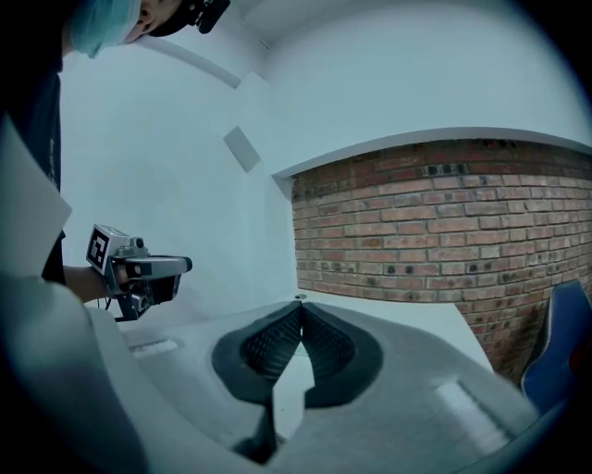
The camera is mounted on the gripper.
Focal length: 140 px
Input: how far away is the spot at pixel (308,272) from the camera in this shot
Answer in a sentence.
Output: Relative to the camera, the spot at pixel (308,272) sits at a depth of 79.2 centimetres.
Input: how far away is the spot at pixel (270,250) from the camera in this shot
Answer in a sentence.
Output: Relative to the camera, the spot at pixel (270,250) sits at a depth of 71.3 centimetres.
Input: how far away is the spot at pixel (278,130) from the camera in this shot
Answer in a sentence.
Output: Relative to the camera, the spot at pixel (278,130) sits at a depth of 69.8 centimetres.
